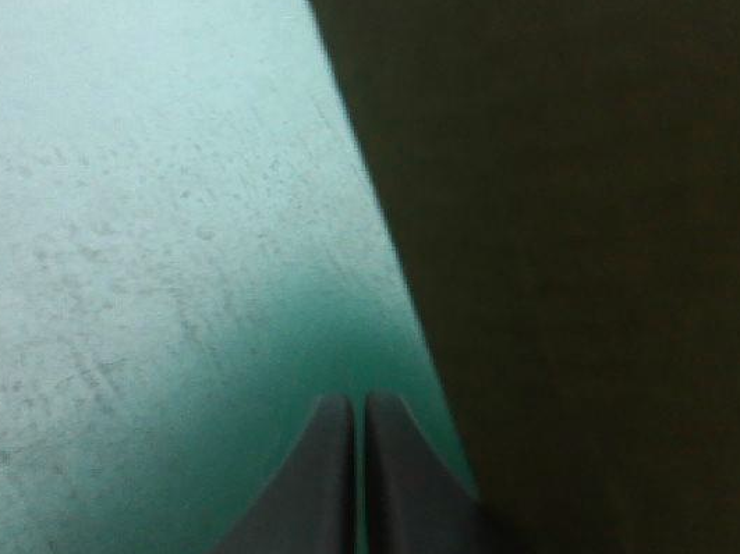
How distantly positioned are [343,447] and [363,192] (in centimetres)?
33.9

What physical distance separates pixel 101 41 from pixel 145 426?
0.21m

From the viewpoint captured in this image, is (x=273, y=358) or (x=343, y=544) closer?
(x=343, y=544)

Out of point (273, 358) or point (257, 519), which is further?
point (273, 358)

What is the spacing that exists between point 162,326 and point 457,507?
268 millimetres

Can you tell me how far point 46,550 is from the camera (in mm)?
265

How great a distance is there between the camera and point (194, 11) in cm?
41.9

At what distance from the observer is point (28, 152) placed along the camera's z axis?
0.33m

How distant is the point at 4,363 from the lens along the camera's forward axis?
284 mm

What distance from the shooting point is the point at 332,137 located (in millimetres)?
432

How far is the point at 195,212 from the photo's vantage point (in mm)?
360

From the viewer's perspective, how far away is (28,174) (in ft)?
1.06

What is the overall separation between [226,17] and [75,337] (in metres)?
0.23

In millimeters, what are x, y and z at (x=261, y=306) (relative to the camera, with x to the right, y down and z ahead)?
(-56, 16, 356)

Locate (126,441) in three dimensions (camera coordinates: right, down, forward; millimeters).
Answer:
(-105, 71, 297)

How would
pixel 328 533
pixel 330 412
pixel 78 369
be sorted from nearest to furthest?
1. pixel 328 533
2. pixel 330 412
3. pixel 78 369

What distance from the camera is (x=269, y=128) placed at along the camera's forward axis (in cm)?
41.0

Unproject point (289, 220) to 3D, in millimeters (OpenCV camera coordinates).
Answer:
(-46, -32, 388)

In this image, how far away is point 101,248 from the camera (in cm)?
32.6

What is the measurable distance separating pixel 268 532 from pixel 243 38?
404 millimetres

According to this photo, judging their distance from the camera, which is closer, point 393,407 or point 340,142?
point 393,407

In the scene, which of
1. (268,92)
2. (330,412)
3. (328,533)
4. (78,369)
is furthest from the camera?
(268,92)

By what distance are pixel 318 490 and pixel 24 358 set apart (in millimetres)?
247
